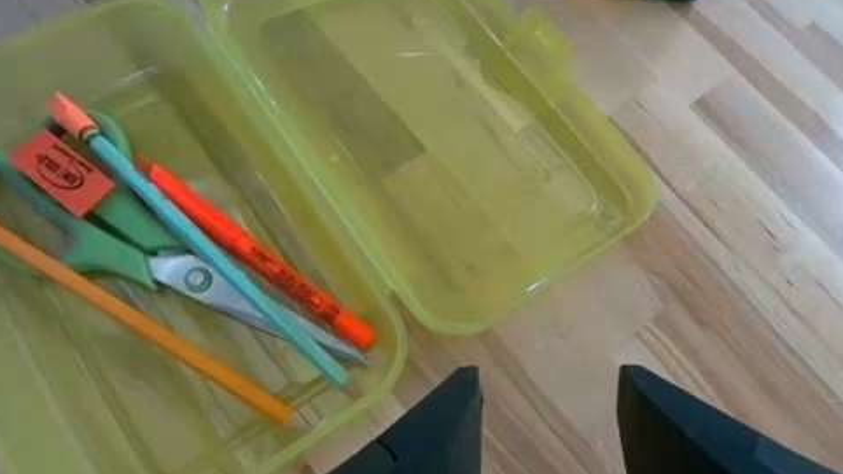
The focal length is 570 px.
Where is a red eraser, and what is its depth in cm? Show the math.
Location: (60, 168)
Edges: (46, 191), (77, 153)
Apparent size = √((77 - 46)² + (191 - 153)²) = 49 px
True size ≈ 2.1 cm
Distance from the camera = focal length × true size / apparent size = 570 × 2.1 / 49 = 24.4 cm
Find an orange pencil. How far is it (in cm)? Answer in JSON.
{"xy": [126, 317], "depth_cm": 23.6}
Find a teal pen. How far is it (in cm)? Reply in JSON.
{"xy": [222, 263], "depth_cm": 24.2}
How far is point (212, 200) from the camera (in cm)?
26.5
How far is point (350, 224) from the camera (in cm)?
27.0
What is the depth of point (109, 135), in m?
0.260
